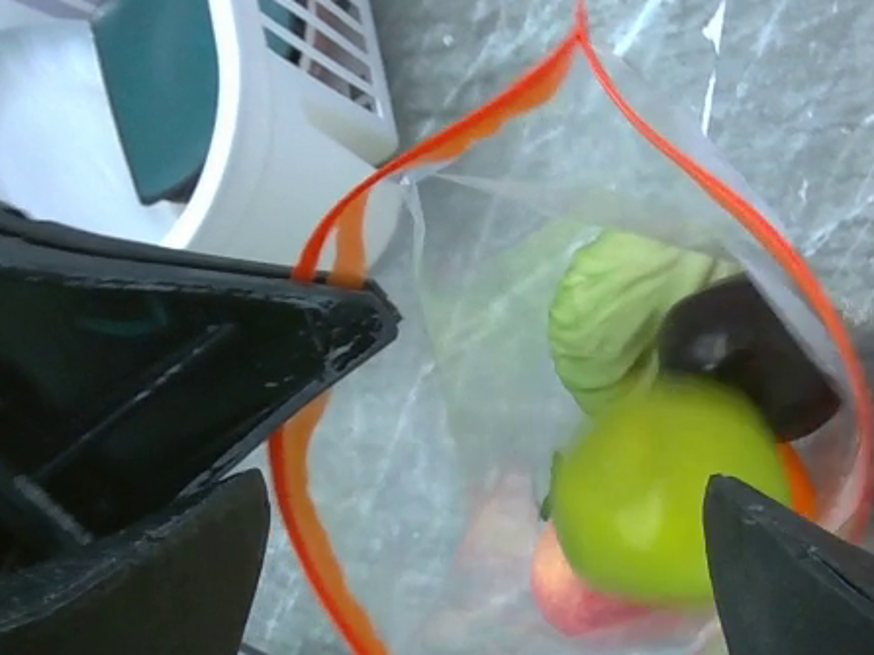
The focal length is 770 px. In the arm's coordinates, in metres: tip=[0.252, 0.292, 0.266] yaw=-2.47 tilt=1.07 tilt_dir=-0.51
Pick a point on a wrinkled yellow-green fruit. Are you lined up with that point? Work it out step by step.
Wrinkled yellow-green fruit: pixel (631, 481)
Where the gripper would land if it went straight down: (813, 473)
Offset right in the picture ≈ -0.031 m
Offset up in the picture ≈ -0.001 m
Picture right, in the arm's axes = (cos(yaw), sin(yaw)) = (cos(-2.47), sin(-2.47)) = (-0.783, -0.622)
Picture up, in the arm's axes = (-sin(yaw), cos(yaw)) = (0.622, -0.783)
Move = offset right × picture right + offset up × picture up = -0.031 × (-0.783, -0.622) + (-0.001) × (0.622, -0.783) = (0.024, 0.020) m
Target = tip + move = (0.252, 0.292) + (0.024, 0.020) = (0.276, 0.312) m
Distance to move = √(0.024² + 0.020²) = 0.031 m
Lined up (within 0.02 m)? 0.031 ≥ 0.02, so no
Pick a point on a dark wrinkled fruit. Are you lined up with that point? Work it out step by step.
Dark wrinkled fruit: pixel (722, 334)
Where the gripper would land if it went straight down: (813, 473)
Offset right in the picture ≈ -0.002 m
Offset up in the picture ≈ 0.050 m
Picture right, in the arm's axes = (cos(yaw), sin(yaw)) = (cos(-2.47), sin(-2.47)) = (-0.783, -0.622)
Picture up, in the arm's axes = (-sin(yaw), cos(yaw)) = (0.622, -0.783)
Move = offset right × picture right + offset up × picture up = -0.002 × (-0.783, -0.622) + 0.050 × (0.622, -0.783) = (0.033, -0.038) m
Target = tip + move = (0.252, 0.292) + (0.033, -0.038) = (0.285, 0.254) m
Distance to move = √(0.033² + (-0.038)²) = 0.050 m
Lined up (within 0.02 m)? 0.050 ≥ 0.02, so no
